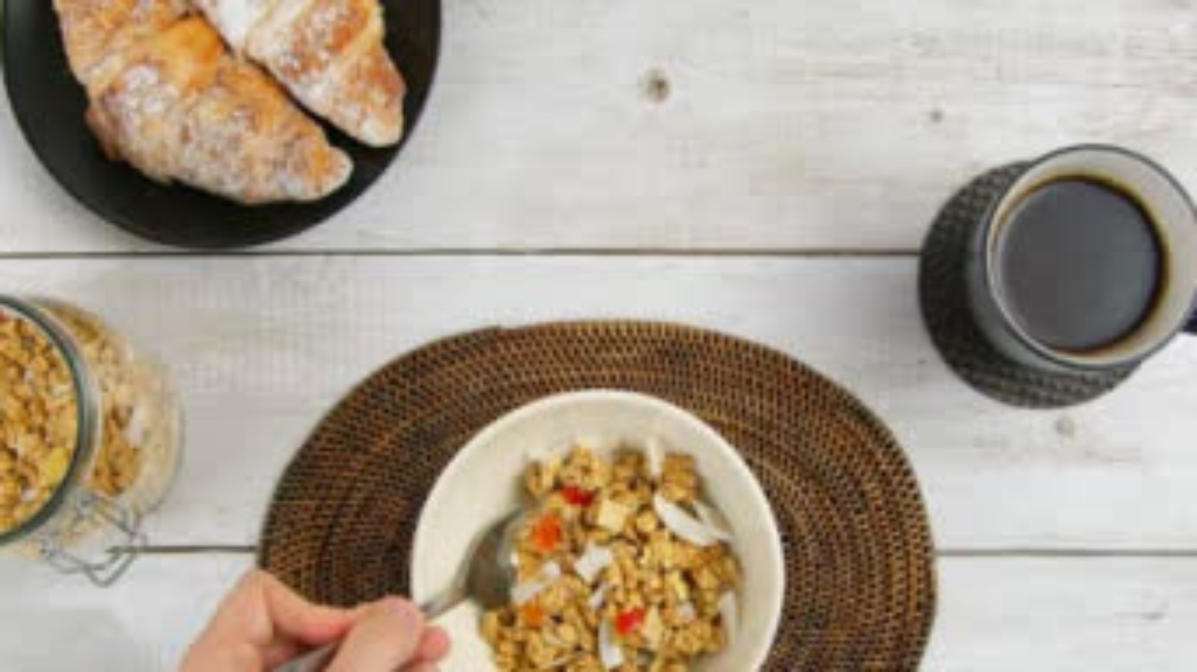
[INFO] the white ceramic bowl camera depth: 68.3 centimetres
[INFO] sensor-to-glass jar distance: 64.9 centimetres
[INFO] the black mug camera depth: 67.0 centimetres
